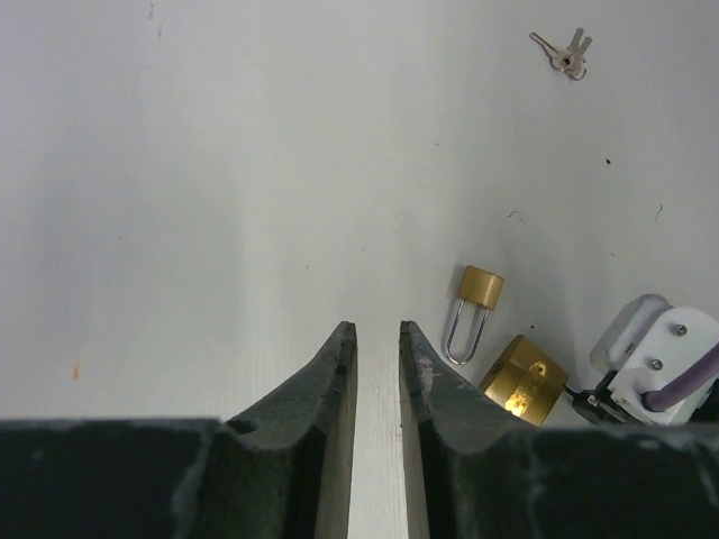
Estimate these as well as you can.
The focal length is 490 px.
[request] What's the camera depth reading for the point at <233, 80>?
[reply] around 14.2 in
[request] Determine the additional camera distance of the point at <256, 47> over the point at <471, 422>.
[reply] around 11.5 in
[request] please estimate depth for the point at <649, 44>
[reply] around 16.6 in
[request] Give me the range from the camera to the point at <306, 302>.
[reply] around 13.8 in
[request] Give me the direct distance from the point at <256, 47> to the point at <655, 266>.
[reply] around 14.5 in
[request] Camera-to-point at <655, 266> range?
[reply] around 15.6 in
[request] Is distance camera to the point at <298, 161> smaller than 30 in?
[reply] yes
